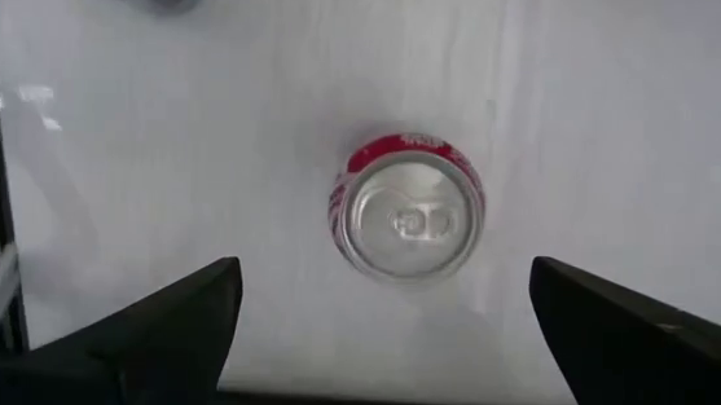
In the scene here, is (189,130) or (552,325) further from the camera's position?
(189,130)

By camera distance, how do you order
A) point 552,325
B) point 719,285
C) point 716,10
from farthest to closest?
point 719,285 > point 716,10 > point 552,325

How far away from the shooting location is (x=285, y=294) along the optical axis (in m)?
0.297

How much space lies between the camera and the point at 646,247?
0.287 metres

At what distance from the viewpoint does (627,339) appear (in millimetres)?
77

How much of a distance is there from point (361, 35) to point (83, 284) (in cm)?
26.3

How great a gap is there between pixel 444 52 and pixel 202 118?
6.30 inches

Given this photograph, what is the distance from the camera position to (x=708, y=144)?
0.891 ft

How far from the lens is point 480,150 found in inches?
10.78

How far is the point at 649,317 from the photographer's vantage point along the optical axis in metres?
0.072

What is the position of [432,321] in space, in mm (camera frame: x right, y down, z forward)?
(52, 85, 300)

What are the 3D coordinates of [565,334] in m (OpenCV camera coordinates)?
(0.047, 0.030, 0.095)

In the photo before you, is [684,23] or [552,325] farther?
[684,23]

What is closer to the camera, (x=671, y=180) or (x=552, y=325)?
(x=552, y=325)

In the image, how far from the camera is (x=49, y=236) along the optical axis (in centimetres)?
29.1

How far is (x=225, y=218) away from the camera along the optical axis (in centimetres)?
28.6

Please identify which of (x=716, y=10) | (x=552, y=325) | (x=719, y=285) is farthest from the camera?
(x=719, y=285)

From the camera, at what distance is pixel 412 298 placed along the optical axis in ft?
0.974

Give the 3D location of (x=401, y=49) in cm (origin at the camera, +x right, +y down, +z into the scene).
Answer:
(2.6, -9.5, 26.1)

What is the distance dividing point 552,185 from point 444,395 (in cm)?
17.2

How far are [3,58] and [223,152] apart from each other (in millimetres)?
153

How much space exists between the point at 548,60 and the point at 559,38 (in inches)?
0.56
